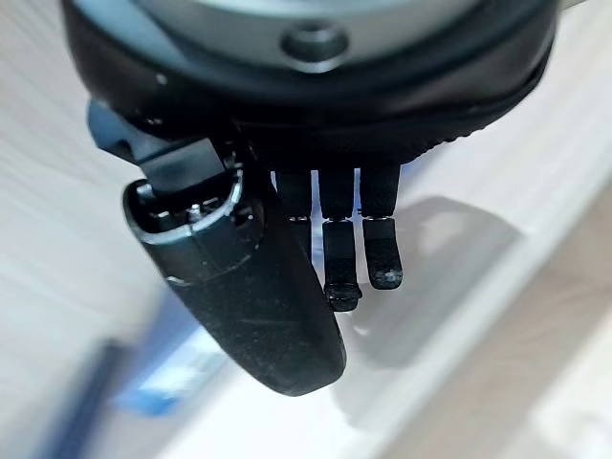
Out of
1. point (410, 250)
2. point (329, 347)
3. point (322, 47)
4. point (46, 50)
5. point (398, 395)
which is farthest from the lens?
point (46, 50)

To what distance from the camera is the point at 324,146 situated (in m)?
0.07

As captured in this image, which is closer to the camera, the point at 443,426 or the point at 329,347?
the point at 329,347

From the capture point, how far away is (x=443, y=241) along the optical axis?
143 mm

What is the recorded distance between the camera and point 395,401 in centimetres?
11.3

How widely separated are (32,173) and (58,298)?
0.553ft

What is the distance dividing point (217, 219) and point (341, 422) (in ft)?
0.34

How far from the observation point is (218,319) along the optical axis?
0.07 m

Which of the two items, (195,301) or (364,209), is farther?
(364,209)

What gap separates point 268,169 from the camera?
0.08 m

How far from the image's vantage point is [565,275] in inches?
5.15

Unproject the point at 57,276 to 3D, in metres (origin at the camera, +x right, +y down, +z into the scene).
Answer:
(-0.332, 0.052, 0.387)

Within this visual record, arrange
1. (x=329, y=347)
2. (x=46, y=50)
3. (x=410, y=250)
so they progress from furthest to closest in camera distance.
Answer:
1. (x=46, y=50)
2. (x=410, y=250)
3. (x=329, y=347)

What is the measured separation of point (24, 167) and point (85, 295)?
7.06 inches

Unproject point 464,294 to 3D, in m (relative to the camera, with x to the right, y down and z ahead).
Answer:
(0.067, 0.023, 0.120)

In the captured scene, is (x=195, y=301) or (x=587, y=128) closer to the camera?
(x=195, y=301)

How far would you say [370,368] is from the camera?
4.88 inches

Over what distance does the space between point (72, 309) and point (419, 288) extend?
471mm

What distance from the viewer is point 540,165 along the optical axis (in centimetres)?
13.6

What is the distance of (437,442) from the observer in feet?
0.41

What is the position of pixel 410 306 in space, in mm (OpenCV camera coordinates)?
(49, 31, 132)

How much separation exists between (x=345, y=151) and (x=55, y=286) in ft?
1.57

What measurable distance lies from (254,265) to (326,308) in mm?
30
